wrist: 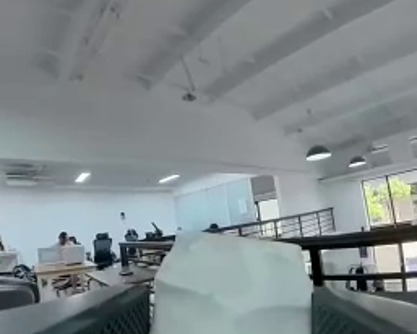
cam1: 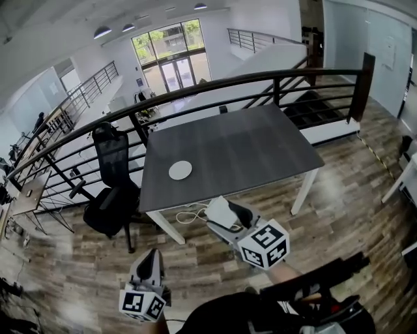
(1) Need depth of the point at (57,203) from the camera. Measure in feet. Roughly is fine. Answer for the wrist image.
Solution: That's 24 ft.
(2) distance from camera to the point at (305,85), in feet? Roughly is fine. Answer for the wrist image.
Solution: Approximately 17 ft.
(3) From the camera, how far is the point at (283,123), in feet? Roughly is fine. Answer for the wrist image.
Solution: Looks like 22 ft.
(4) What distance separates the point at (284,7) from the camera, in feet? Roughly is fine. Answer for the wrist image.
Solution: The camera is 10 ft from the point at (284,7).
